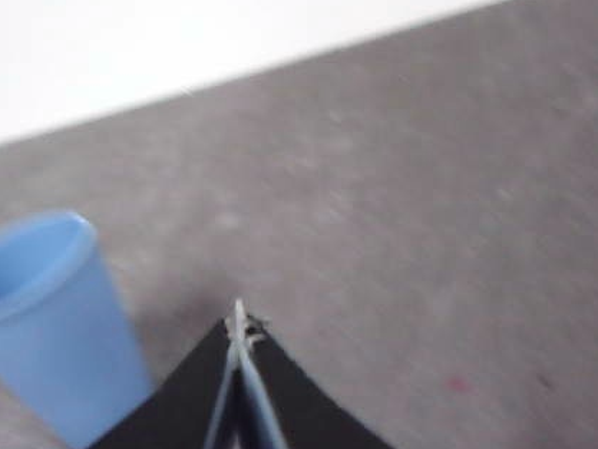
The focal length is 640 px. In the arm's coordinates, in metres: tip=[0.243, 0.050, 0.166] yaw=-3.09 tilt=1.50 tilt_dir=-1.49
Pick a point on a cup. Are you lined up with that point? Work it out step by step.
Cup: at (48, 320)
Going straight down, the gripper lands: below the image
Gap right in the image ≈ -0.109 m
Gap up in the image ≈ 0.135 m
Image right, in the arm's axes = (cos(yaw), sin(yaw)) = (cos(-3.09), sin(-3.09)) = (-0.999, -0.052)
Image up, in the arm's axes = (-sin(yaw), cos(yaw)) = (0.052, -0.999)
Move = gap right × image right + gap up × image up = -0.109 × (-0.999, -0.052) + 0.135 × (0.052, -0.999) = (0.116, -0.129) m
Goal = tip + move = (0.243, 0.050) + (0.116, -0.129) = (0.359, -0.079) m
Length of the move = √(0.116² + (-0.129)²) = 0.173 m
Lined up (within 0.02 m)? 0.173 ≥ 0.02, so no
